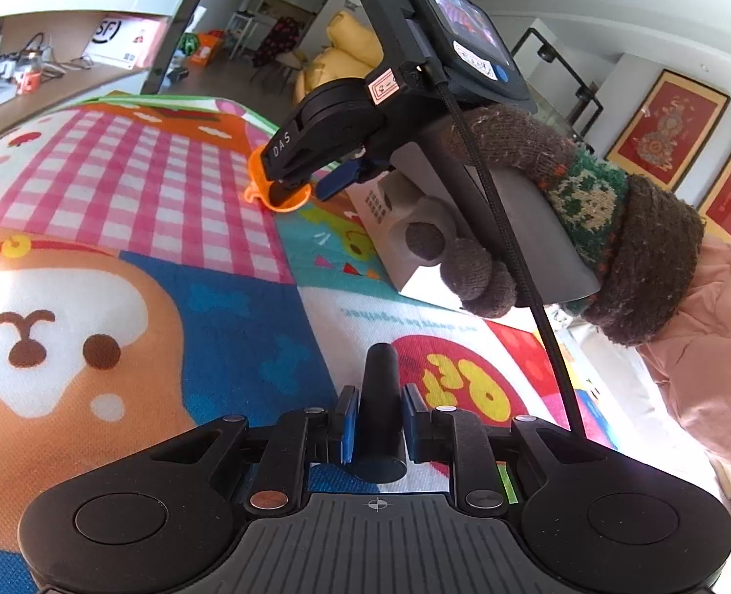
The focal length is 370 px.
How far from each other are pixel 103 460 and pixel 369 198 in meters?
0.316

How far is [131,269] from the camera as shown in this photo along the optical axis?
0.499 feet

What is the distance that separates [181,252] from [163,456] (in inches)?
5.49

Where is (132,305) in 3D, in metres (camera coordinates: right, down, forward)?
(-0.103, 0.003, 0.139)

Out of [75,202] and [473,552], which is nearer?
[473,552]

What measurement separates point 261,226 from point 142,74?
6.320 ft

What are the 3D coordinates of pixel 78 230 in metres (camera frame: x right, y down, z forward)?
(-0.148, -0.035, 0.143)

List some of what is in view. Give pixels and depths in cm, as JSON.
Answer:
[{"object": "colourful play mat", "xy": [131, 237], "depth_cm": 16.6}, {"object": "black cylinder", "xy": [381, 413], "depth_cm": 12.9}]

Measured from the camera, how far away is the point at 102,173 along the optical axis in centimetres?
18.3

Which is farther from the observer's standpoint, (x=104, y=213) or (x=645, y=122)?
(x=645, y=122)

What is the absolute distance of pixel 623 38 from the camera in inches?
75.53

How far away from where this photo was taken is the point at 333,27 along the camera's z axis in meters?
1.848

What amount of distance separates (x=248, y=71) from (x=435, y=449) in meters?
4.560

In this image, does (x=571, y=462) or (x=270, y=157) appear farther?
(x=270, y=157)

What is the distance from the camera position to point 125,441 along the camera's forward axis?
9.6 centimetres

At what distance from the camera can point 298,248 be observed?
10.08 inches

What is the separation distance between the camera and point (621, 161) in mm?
2102

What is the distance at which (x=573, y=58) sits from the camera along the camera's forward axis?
9.318ft
